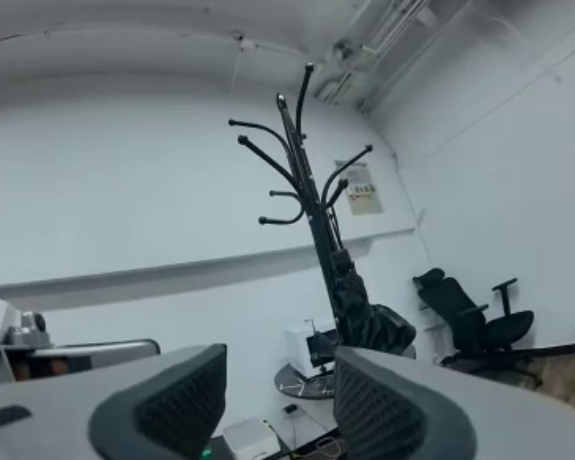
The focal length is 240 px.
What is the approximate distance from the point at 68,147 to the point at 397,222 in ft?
9.057

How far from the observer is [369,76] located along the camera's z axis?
2.225m

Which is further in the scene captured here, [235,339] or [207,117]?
[207,117]

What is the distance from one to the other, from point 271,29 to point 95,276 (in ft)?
7.562

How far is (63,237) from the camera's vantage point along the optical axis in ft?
3.345

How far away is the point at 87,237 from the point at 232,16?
6.354 feet

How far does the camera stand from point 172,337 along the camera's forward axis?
49.19 inches

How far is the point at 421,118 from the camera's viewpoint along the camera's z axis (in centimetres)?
218.9

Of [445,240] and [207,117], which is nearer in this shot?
[207,117]

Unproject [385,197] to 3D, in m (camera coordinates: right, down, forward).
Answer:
(0.985, -0.328, 2.302)

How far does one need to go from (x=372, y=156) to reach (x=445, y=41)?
1429 millimetres

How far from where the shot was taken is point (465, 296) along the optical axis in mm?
1880

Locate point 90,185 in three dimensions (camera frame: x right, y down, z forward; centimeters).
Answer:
(-117.0, -27.3, 116.5)

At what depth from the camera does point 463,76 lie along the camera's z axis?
1710 millimetres

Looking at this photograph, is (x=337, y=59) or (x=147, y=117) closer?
(x=147, y=117)

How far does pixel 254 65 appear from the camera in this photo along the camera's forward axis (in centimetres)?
188.8

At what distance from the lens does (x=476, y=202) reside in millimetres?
1842
